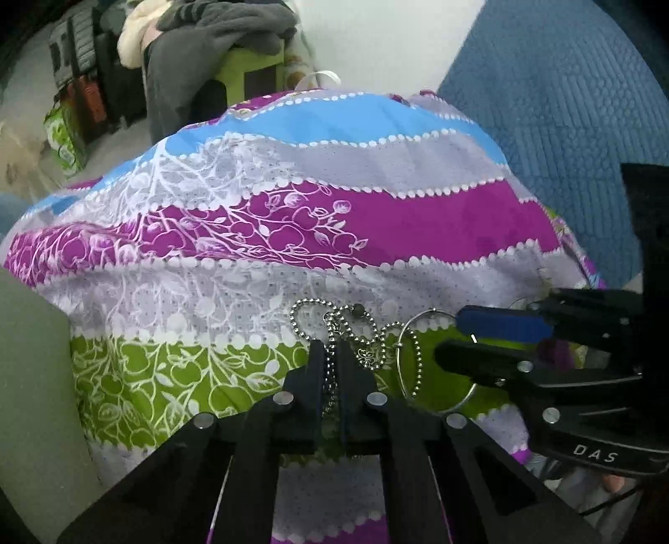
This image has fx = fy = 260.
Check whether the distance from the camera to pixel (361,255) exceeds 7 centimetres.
yes
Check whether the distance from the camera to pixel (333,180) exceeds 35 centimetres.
no
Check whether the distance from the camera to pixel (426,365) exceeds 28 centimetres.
no
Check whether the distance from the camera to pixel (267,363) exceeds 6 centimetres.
yes
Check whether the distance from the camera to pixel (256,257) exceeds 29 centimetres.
no
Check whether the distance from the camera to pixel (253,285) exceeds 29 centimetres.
no
